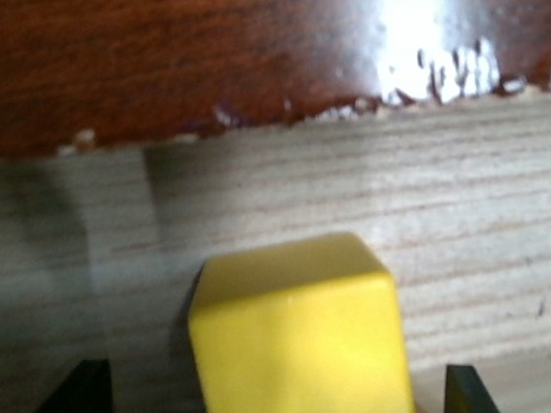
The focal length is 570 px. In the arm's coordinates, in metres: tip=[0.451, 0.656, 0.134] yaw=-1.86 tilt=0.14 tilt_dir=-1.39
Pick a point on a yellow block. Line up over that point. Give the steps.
Yellow block: pixel (296, 327)
Where the gripper would land: (283, 378)
Offset right in the picture ≈ 0.001 m
Offset up in the picture ≈ 0.024 m
Picture right, in the arm's axes = (cos(yaw), sin(yaw)) = (cos(-1.86), sin(-1.86)) = (-0.285, -0.958)
Picture up, in the arm's axes = (-sin(yaw), cos(yaw)) = (0.958, -0.285)
Move = offset right · picture right + offset up · picture up = 0.001 · (-0.285, -0.958) + 0.024 · (0.958, -0.285) = (0.023, -0.008) m
Goal = tip + move = (0.451, 0.656) + (0.023, -0.008) = (0.474, 0.648) m
Distance to move = √(0.023² + (-0.008)²) = 0.024 m
Already lined up (within 0.02 m)? 0.024 ≥ 0.02, so no
